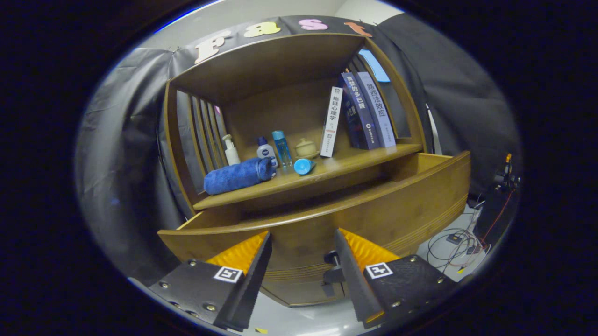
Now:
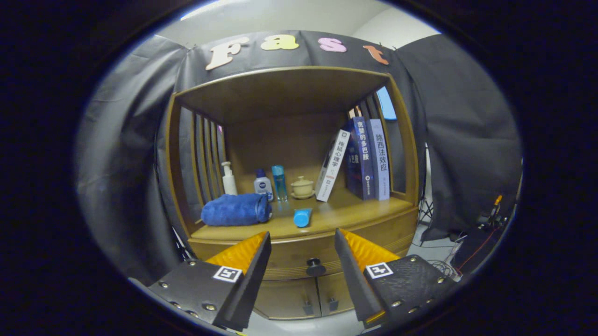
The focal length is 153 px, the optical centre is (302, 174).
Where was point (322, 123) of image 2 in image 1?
[315, 89]
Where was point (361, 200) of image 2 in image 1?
[366, 150]
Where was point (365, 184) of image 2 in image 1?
[367, 132]
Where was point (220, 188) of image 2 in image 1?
[224, 161]
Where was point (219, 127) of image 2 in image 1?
[217, 107]
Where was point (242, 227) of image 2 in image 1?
[244, 189]
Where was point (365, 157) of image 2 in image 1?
[361, 106]
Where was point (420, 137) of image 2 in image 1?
[419, 98]
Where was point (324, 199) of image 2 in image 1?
[328, 155]
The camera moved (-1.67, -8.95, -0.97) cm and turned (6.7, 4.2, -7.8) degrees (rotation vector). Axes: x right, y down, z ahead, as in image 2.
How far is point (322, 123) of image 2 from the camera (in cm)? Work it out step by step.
Match in image 1: (315, 89)
Lens distortion: too large to triangulate
Estimated depth ~ 60.9 cm
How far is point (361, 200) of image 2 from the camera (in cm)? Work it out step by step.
Match in image 1: (366, 150)
Lens distortion: too large to triangulate
Estimated depth ~ 40.9 cm
